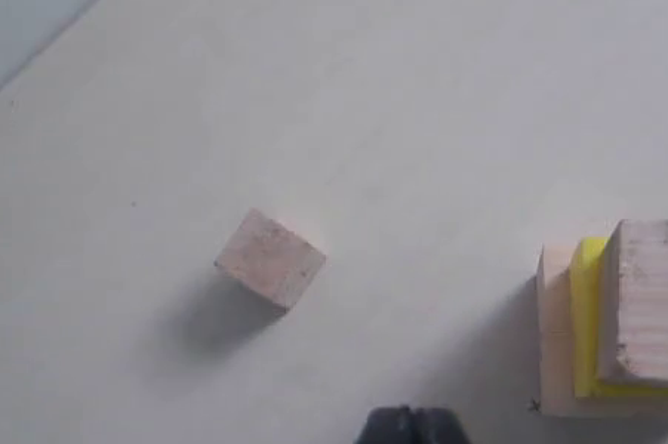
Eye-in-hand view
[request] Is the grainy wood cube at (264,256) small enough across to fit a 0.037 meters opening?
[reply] no
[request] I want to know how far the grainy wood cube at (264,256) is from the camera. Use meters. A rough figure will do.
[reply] 0.39 meters
